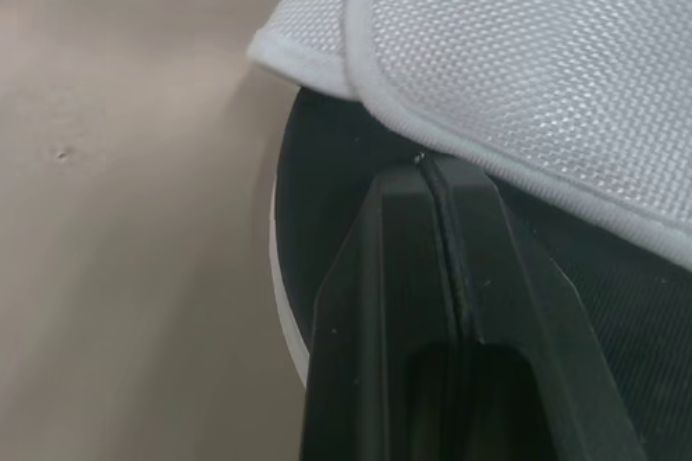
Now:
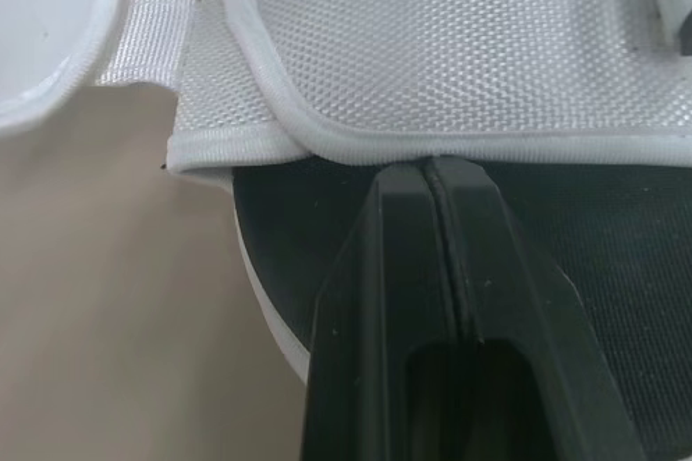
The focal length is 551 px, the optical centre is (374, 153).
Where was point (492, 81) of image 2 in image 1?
moved
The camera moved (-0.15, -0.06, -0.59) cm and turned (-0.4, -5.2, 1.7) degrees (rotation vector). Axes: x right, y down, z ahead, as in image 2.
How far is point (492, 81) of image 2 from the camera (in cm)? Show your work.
Same point in image 1: it moved, so can't triangulate
Estimated depth ≈ 9.9 cm
